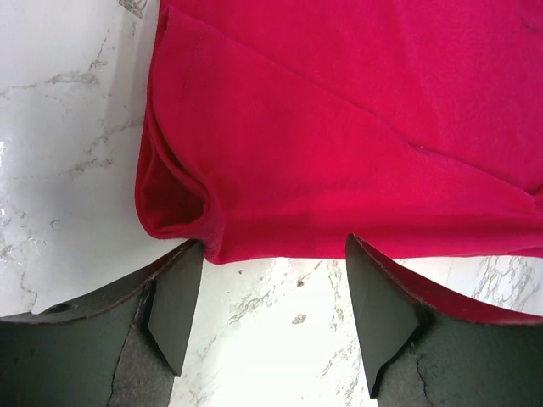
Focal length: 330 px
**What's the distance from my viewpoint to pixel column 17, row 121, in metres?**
0.121 m

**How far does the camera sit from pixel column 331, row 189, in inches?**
8.0 in

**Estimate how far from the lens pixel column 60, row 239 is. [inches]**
5.3 in

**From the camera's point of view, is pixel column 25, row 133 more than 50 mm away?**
Yes

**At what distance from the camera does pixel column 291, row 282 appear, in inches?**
8.1 in

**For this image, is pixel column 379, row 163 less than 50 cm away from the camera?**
Yes

